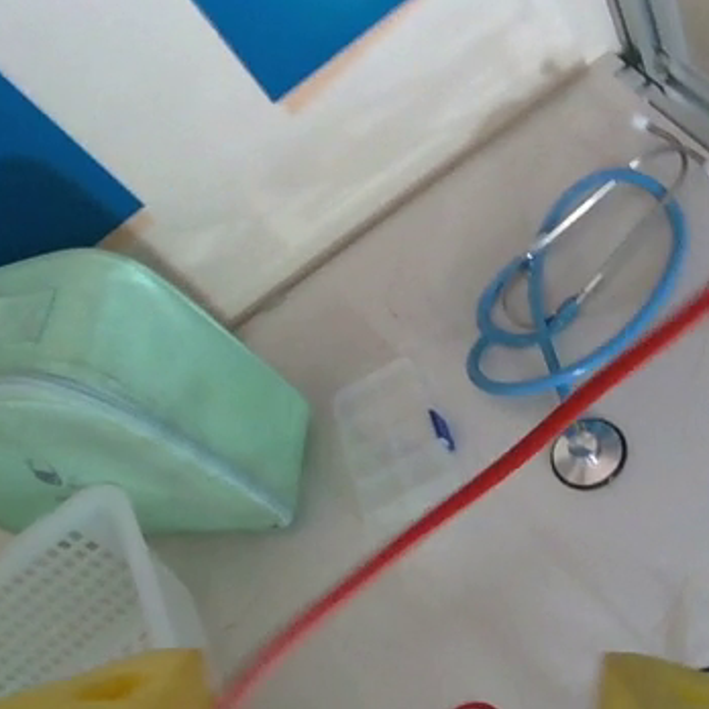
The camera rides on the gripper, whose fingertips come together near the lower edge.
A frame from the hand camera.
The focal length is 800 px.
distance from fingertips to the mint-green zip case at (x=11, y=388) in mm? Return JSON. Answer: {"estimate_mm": 363}
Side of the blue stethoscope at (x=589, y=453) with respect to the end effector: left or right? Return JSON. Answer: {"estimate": "right"}
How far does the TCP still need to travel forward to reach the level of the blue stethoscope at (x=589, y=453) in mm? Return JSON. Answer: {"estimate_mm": 338}
